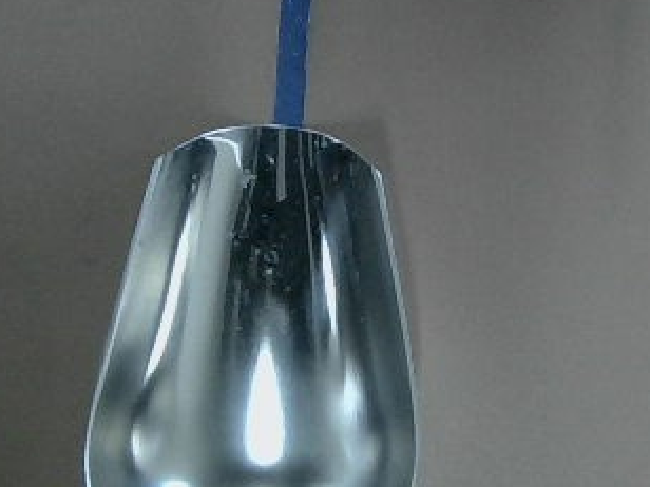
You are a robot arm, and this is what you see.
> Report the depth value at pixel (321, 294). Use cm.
30.4 centimeters.
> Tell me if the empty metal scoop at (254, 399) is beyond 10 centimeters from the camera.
Yes.
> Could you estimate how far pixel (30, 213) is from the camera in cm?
33.1 centimeters.
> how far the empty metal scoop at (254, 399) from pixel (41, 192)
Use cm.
10.0 centimeters.
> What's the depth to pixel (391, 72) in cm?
31.9 centimeters.
